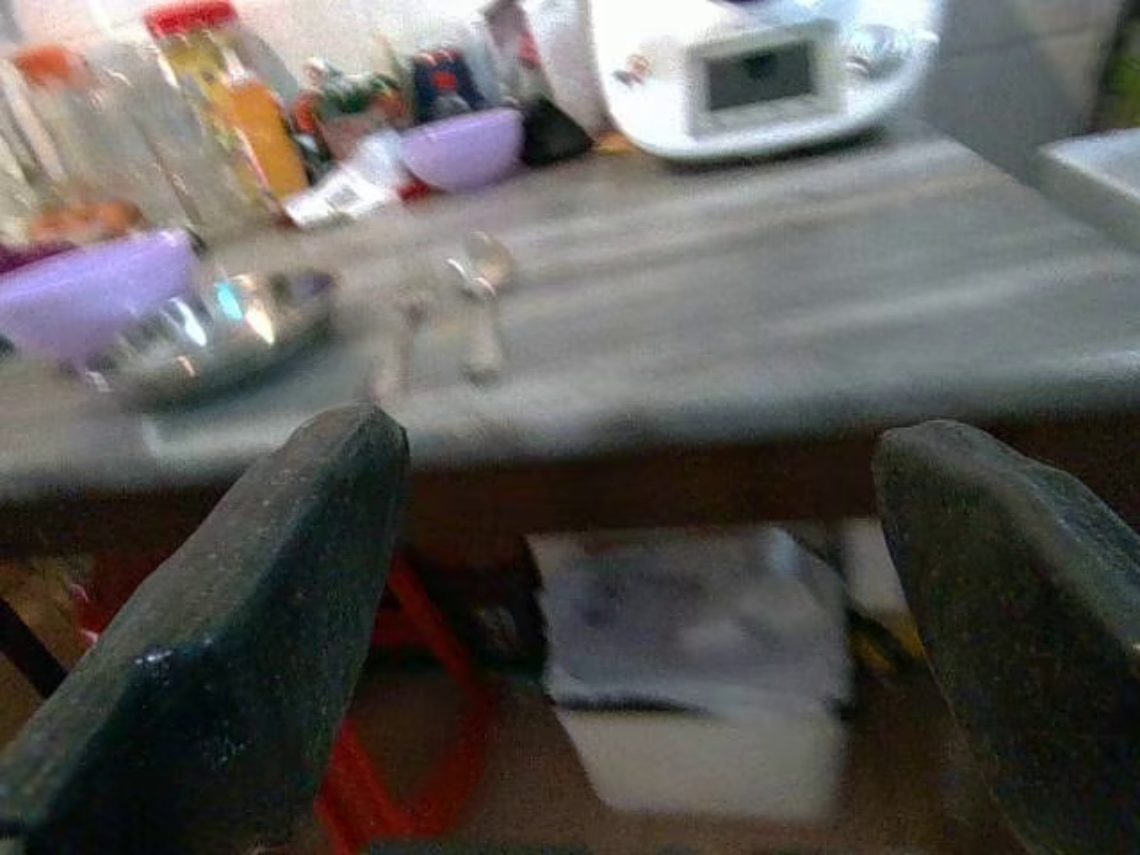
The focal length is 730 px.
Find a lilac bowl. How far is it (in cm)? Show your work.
Pixel: (460, 152)
Edges: (406, 166), (522, 139)
Size in the image = sqrt((522 - 406)**2 + (166 - 139)**2) = 119 px
True size ~ 13.2 cm
Distance from the camera = focal length * true size / size in the image = 730 * 13.2 / 119 = 81.0 cm
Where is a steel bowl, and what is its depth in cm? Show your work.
Pixel: (196, 357)
Edges: (95, 384), (334, 288)
Size in the image = sqrt((334 - 95)**2 + (384 - 288)**2) = 258 px
True size ~ 16.6 cm
Distance from the camera = focal length * true size / size in the image = 730 * 16.6 / 258 = 47.0 cm
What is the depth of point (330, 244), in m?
0.782
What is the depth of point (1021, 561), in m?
0.070
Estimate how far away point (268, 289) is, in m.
0.514
